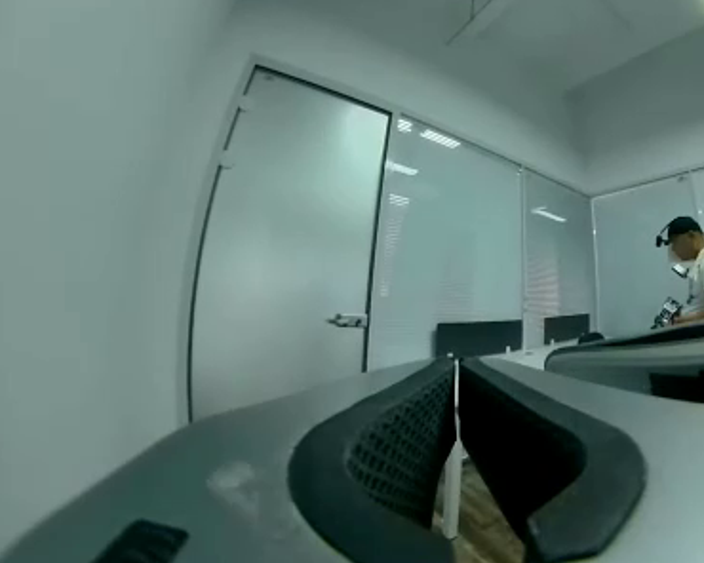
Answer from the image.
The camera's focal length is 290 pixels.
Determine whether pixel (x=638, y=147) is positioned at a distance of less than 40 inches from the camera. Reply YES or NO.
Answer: NO.
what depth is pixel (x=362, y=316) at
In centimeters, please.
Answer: Approximately 165.8 centimeters.
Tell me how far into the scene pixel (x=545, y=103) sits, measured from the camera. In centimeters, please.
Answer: Approximately 218.5 centimeters.
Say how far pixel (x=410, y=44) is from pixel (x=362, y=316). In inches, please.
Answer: Approximately 78.3 inches.
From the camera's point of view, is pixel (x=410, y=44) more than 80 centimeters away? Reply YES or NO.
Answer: YES.
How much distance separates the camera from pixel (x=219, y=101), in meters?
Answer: Approximately 1.378 meters.
